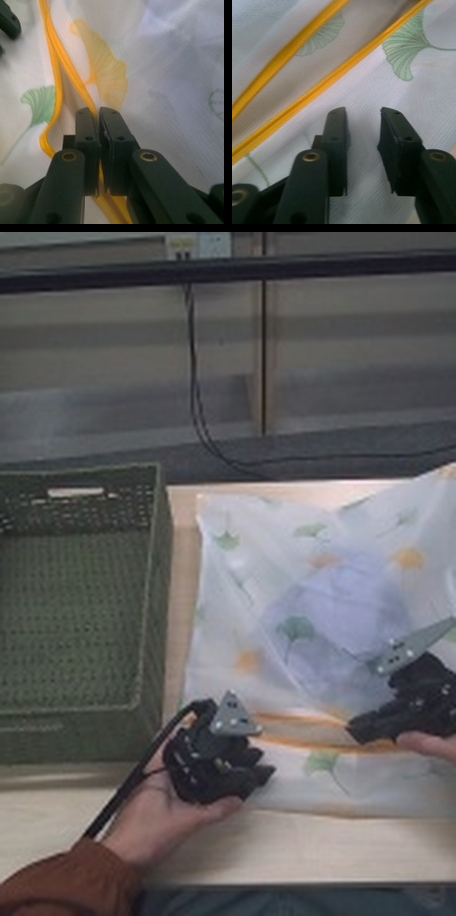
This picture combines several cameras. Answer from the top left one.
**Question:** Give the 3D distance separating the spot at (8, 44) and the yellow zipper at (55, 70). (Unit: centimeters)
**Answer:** About 6.0 centimeters.

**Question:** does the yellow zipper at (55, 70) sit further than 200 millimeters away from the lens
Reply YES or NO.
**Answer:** NO.

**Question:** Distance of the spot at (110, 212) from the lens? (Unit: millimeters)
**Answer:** About 94 millimeters.

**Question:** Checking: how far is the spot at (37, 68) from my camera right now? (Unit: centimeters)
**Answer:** About 14.7 centimeters.

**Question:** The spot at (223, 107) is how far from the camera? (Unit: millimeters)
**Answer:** About 118 millimeters.

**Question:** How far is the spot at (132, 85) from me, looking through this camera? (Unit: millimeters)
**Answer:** About 131 millimeters.

